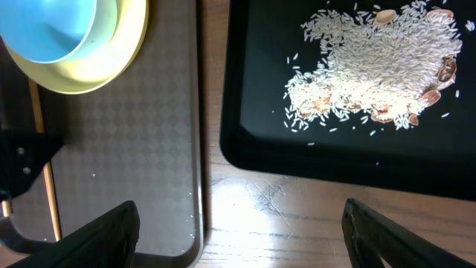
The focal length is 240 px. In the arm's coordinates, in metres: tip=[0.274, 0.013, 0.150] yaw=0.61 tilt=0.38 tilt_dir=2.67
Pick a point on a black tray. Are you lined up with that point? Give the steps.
Black tray: pixel (417, 160)
Where the gripper would land: (264, 152)
Gap right in the image ≈ 0.143 m
Gap up in the image ≈ -0.003 m
Image right, in the arm's axes = (cos(yaw), sin(yaw)) = (cos(0.61), sin(0.61)) = (0.820, 0.573)
Image up, in the arm's axes = (-sin(yaw), cos(yaw)) = (-0.573, 0.820)
Move = gap right × image right + gap up × image up = 0.143 × (0.820, 0.573) + (-0.003) × (-0.573, 0.820) = (0.119, 0.079) m
New position = tip + move = (0.274, 0.013) + (0.119, 0.079) = (0.393, 0.092) m
Distance to move = √(0.119² + 0.079²) = 0.143 m
Lined up (within 0.02 m)? 0.143 ≥ 0.02, so no
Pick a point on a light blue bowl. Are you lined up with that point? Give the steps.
Light blue bowl: pixel (47, 26)
Where the gripper would land: (264, 152)
Gap right in the image ≈ -0.246 m
Gap up in the image ≈ 0.137 m
Image right, in the arm's axes = (cos(yaw), sin(yaw)) = (cos(0.61), sin(0.61)) = (0.820, 0.573)
Image up, in the arm's axes = (-sin(yaw), cos(yaw)) = (-0.573, 0.820)
Move = gap right × image right + gap up × image up = -0.246 × (0.820, 0.573) + 0.137 × (-0.573, 0.820) = (-0.280, -0.029) m
New position = tip + move = (0.274, 0.013) + (-0.280, -0.029) = (-0.006, -0.016) m
Distance to move = √((-0.280)² + (-0.029)²) = 0.281 m
Lined up (within 0.02 m)? 0.281 ≥ 0.02, so no
